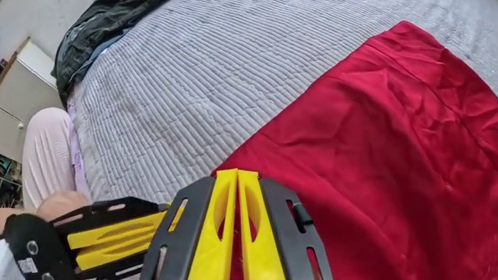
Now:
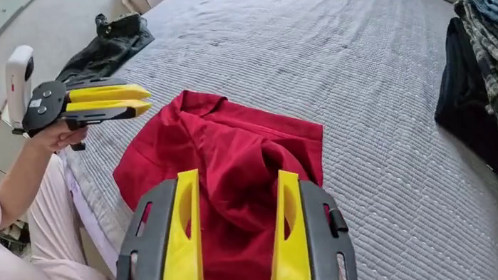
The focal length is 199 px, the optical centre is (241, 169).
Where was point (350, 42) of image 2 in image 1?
[471, 52]
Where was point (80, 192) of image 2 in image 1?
[83, 171]
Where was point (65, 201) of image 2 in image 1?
[67, 173]
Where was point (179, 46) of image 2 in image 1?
out of view
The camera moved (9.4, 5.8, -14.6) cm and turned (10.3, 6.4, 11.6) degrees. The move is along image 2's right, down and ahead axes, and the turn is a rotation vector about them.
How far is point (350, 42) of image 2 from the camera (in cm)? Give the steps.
Same point in image 1: (471, 52)
Lens distortion: too large to triangulate
Depth ≈ 41.5 cm
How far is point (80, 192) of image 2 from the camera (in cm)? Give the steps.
Same point in image 1: (83, 171)
Lens distortion: too large to triangulate
Depth ≈ 40.9 cm
